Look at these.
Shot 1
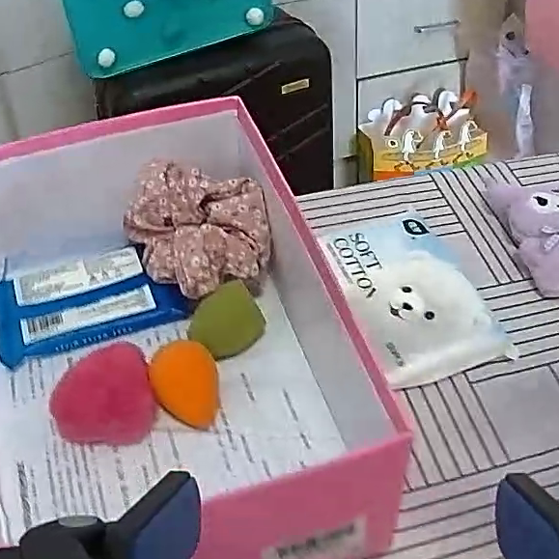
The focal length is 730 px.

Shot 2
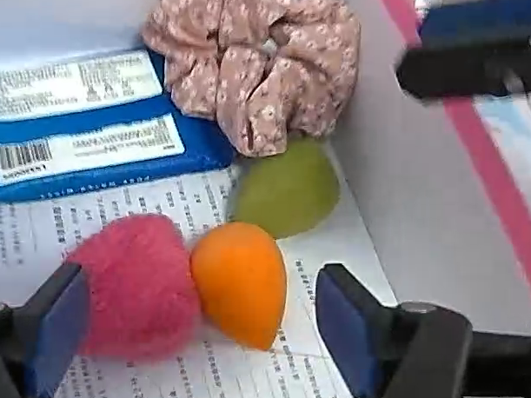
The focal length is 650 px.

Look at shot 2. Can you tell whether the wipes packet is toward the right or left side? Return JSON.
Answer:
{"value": "left"}
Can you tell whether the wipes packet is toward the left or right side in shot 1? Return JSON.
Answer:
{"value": "right"}
